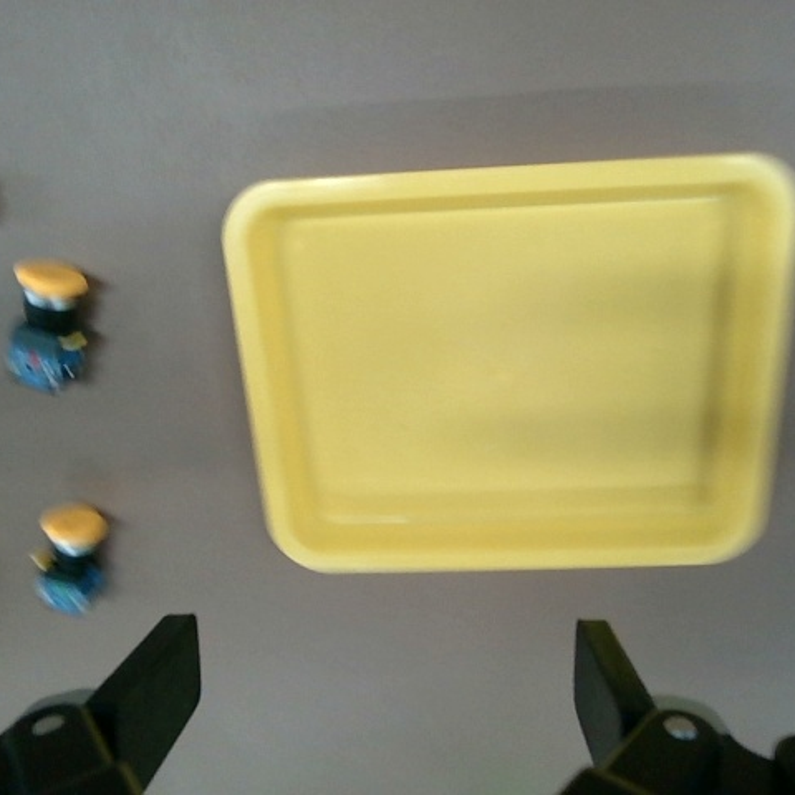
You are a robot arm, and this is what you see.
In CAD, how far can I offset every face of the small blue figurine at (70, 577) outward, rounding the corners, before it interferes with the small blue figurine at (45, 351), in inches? 4.0
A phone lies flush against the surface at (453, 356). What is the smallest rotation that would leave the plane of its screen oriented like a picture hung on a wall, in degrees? 90
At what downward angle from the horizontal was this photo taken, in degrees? 69
